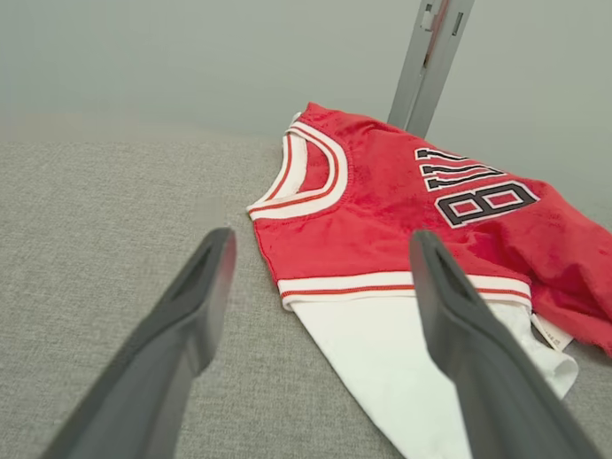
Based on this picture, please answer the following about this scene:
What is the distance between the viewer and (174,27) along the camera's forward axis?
67.2 centimetres

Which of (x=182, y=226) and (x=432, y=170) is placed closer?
(x=182, y=226)

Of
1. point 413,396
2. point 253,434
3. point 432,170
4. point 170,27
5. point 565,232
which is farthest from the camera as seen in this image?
point 170,27

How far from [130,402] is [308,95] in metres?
0.712

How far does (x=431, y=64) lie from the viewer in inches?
27.44

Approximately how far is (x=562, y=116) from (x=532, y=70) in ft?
0.353

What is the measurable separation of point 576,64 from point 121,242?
754 millimetres

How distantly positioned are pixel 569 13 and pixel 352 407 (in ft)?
2.369

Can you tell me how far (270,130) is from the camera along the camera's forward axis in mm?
764

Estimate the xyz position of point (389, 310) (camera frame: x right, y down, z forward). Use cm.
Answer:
(5.0, 4.7, 25.7)

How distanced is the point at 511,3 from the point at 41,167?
677 mm

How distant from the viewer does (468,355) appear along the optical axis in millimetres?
74

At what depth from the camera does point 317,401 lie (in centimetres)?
20.9

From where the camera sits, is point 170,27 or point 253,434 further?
point 170,27

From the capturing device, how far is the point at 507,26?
660 millimetres

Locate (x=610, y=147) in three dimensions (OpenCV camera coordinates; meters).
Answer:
(0.558, -0.151, 0.770)

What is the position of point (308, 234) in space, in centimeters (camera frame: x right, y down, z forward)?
(0.2, 0.2, 30.1)

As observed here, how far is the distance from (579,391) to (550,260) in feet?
0.254

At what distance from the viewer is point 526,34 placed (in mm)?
667

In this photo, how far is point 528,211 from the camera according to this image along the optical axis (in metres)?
0.281

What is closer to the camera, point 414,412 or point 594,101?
point 414,412

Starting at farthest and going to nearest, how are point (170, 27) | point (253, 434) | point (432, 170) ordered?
point (170, 27) → point (432, 170) → point (253, 434)

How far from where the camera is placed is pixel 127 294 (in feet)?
0.789
